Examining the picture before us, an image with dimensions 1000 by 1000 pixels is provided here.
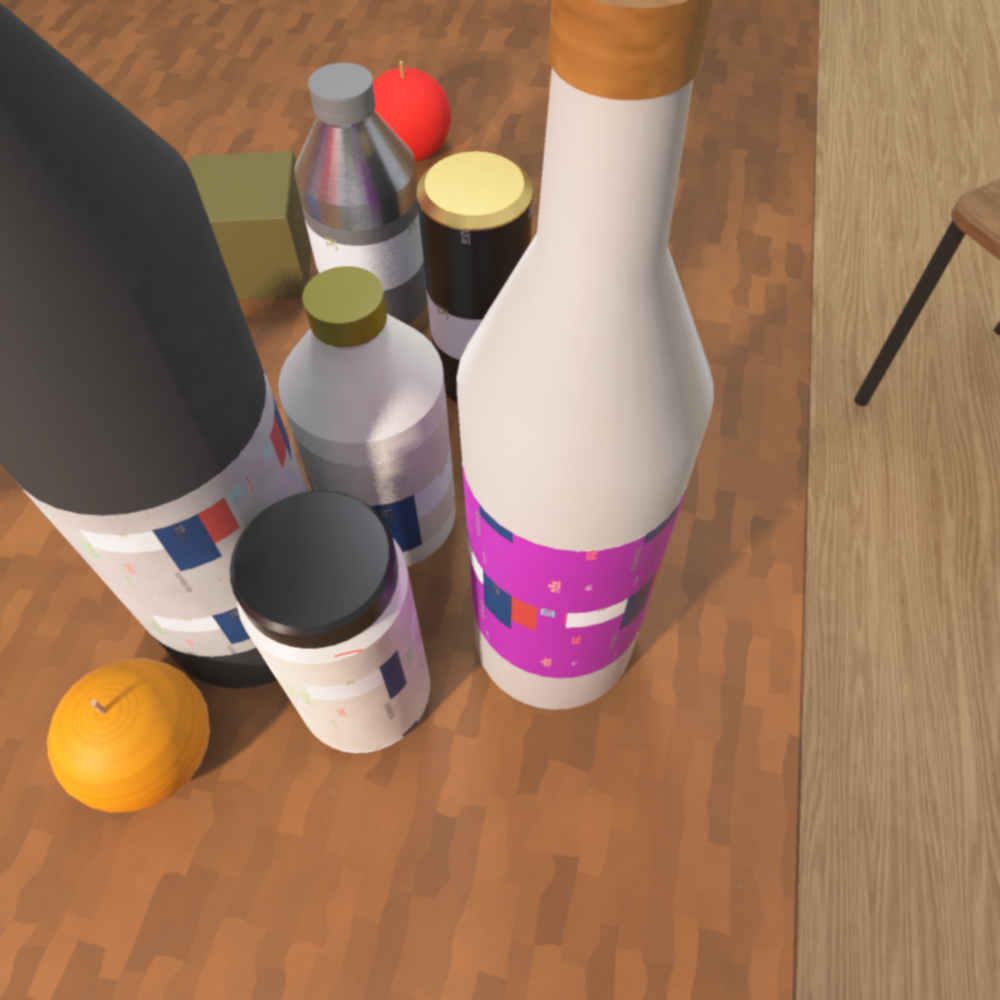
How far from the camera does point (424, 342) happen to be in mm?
354

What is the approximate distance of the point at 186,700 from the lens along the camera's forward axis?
34.5 centimetres

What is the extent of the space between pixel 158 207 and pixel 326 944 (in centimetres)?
28.1

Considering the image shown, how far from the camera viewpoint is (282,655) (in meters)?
0.282

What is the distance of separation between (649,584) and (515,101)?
47.3cm

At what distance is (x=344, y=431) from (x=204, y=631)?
0.323 ft

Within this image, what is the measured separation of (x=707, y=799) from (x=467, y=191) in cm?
28.8

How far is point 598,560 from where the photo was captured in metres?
0.265

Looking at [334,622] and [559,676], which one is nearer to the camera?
[334,622]

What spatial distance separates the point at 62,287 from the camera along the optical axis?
0.641ft

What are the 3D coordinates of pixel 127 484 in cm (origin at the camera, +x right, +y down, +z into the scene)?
(-11.1, -0.5, 25.0)

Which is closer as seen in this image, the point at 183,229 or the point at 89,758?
the point at 183,229

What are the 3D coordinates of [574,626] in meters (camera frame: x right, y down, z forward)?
(0.027, 0.046, 0.308)

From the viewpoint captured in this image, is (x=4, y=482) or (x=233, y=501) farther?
(x=4, y=482)

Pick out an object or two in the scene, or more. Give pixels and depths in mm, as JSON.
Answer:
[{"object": "can", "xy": [469, 245], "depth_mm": 377}, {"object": "block", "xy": [256, 221], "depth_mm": 478}]

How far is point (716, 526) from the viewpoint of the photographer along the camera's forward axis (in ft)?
1.437

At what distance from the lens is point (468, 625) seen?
40.9cm

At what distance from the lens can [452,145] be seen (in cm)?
61.2
